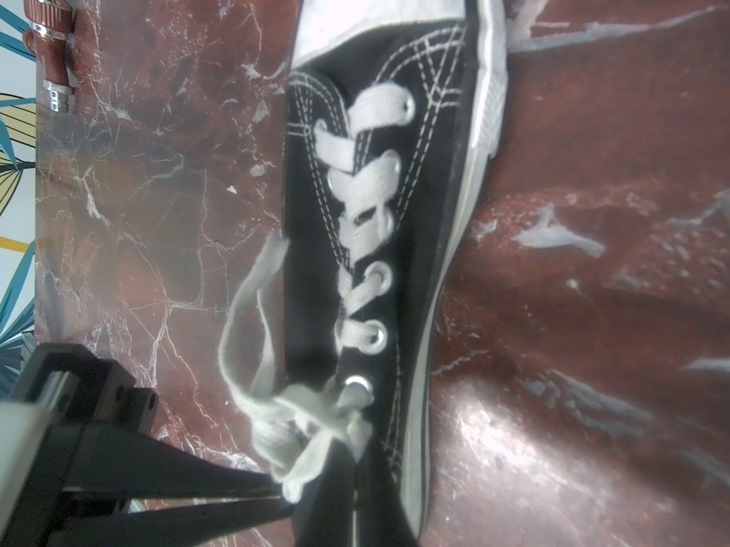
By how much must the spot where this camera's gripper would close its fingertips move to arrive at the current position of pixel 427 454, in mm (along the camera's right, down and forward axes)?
(30, 22, 37)

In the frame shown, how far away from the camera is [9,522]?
86mm

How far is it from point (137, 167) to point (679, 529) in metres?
0.38

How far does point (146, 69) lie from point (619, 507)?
380mm

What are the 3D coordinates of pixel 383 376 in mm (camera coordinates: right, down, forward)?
(5, 29, 95)

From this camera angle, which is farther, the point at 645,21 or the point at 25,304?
the point at 25,304

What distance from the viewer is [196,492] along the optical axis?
0.11 metres

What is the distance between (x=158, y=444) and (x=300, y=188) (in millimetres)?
106

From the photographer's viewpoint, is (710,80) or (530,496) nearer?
(710,80)

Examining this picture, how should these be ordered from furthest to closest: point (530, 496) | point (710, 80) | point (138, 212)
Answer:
point (138, 212), point (530, 496), point (710, 80)

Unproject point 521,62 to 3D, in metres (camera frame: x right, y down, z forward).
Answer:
(0.056, -0.070, 0.111)

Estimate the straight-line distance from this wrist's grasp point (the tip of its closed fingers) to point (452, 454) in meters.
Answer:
0.06

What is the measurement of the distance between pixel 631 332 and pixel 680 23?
8.5 centimetres

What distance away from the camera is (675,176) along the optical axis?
0.09 meters

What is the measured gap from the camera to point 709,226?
9.1 centimetres

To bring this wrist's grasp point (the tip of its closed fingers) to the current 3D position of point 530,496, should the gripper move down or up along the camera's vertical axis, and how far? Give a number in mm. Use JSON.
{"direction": "down", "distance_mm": 28}

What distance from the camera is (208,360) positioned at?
0.22 meters

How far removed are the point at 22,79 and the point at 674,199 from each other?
745 mm

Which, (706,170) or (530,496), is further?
(530,496)

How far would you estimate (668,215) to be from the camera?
0.311 ft

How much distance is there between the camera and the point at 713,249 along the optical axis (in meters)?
0.09

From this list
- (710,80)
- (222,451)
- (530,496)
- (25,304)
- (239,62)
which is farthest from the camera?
(25,304)

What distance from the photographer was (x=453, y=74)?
0.09 meters

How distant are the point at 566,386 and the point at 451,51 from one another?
4.24 inches

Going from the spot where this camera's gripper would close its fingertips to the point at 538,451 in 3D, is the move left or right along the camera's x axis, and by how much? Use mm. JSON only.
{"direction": "right", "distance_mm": 67}

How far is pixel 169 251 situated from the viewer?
0.798 ft

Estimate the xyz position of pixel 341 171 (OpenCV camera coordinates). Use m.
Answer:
(-0.008, -0.032, 0.102)
